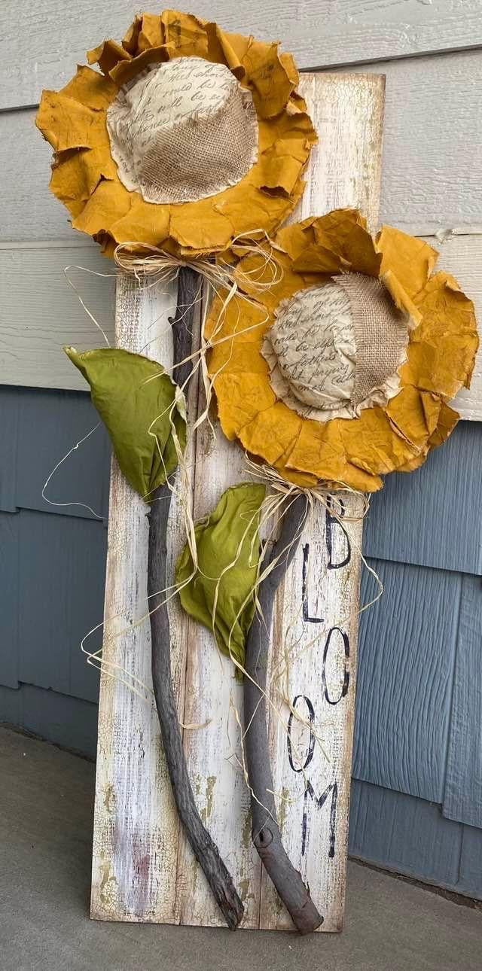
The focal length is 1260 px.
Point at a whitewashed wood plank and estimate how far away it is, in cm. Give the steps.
Pixel: (204, 657)
Endpoints: (169, 920), (338, 80)
Size in pixels = sqrt((338 - 169)**2 + (920 - 80)**2) = 857 px
Actual size ~ 93.3 cm
Depth = focal length * actual size / size in pixels = 1260 * 93.3 / 857 = 137.2 cm
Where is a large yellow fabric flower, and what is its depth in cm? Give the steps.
Pixel: (186, 217)
Endpoints: (56, 151), (310, 124)
Size in pixels = sqrt((310 - 56)**2 + (151 - 124)**2) = 255 px
Actual size ~ 26.6 cm
Depth = focal length * actual size / size in pixels = 1260 * 26.6 / 255 = 131.4 cm
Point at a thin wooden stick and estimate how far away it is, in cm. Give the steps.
Pixel: (163, 646)
Endpoints: (181, 267), (230, 927)
Size in pixels = sqrt((230 - 181)**2 + (927 - 267)**2) = 662 px
Actual size ~ 71.5 cm
Depth = focal length * actual size / size in pixels = 1260 * 71.5 / 662 = 136.1 cm
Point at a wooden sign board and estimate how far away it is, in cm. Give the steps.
Pixel: (202, 674)
Endpoints: (196, 918), (313, 74)
Size in pixels = sqrt((313 - 196)**2 + (918 - 74)**2) = 852 px
Actual size ~ 92.8 cm
Depth = focal length * actual size / size in pixels = 1260 * 92.8 / 852 = 137.2 cm
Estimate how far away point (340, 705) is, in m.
1.36
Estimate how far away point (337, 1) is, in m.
1.43
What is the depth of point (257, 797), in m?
1.34
